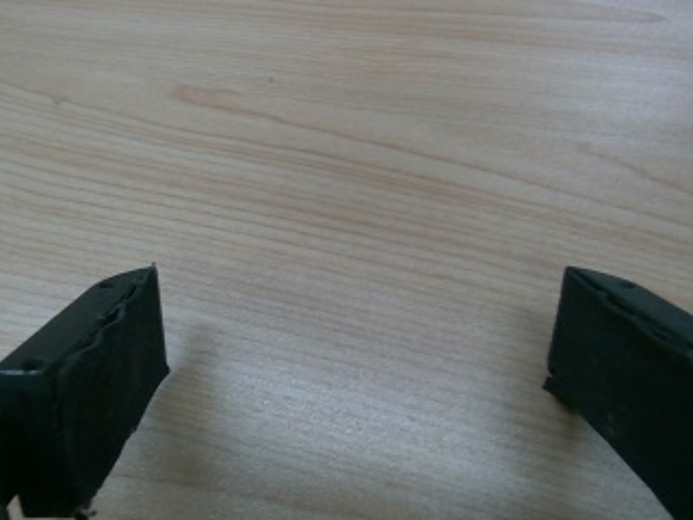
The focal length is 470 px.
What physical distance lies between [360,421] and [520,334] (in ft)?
0.13

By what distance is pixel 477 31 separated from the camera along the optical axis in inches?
5.97

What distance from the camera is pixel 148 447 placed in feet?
0.31

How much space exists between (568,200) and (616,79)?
0.05m

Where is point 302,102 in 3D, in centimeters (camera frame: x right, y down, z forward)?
(-1.3, -4.6, 13.8)

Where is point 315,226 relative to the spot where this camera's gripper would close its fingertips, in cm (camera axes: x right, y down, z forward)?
(-1.0, -1.5, 0.6)

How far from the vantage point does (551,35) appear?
0.15 m

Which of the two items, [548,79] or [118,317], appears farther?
[548,79]

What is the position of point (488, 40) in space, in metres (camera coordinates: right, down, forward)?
(0.044, -0.069, 0.150)

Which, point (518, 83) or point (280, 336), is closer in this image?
point (280, 336)

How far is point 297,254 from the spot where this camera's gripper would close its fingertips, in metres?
0.02

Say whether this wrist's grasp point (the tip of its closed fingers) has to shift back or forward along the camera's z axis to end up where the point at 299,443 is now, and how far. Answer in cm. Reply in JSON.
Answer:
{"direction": "back", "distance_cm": 1.7}

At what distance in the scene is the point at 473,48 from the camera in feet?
0.48

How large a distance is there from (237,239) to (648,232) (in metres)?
0.10

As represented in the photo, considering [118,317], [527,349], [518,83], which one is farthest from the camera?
[518,83]

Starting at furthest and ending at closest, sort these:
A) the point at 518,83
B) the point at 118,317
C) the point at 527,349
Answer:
1. the point at 518,83
2. the point at 527,349
3. the point at 118,317

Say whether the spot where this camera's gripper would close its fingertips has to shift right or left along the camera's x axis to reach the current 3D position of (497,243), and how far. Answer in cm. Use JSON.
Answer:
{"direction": "right", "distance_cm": 3.5}

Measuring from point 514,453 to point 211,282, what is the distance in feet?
0.25

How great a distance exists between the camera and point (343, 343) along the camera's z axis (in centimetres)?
10.5

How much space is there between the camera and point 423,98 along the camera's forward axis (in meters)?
0.14

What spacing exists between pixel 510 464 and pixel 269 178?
8.7 centimetres

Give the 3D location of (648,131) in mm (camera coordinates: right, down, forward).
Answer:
(83, -35, 134)

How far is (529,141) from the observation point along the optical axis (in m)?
0.13

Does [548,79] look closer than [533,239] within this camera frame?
No

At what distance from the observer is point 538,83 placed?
0.464ft

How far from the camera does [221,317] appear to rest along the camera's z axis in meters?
0.11

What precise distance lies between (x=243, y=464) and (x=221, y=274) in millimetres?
43
